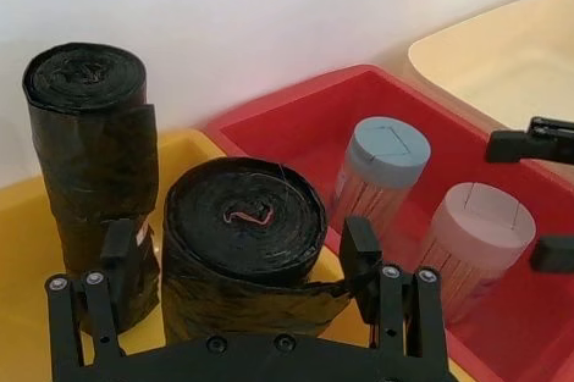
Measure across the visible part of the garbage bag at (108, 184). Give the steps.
Physical span ≈ 4.5 cm
Edge pixels: (48, 196), (157, 175)
Span in pixels = √((157 - 48)² + (196 - 175)²) = 111 px
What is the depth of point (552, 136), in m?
0.256
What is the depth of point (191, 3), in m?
0.265
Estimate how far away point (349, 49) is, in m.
0.389
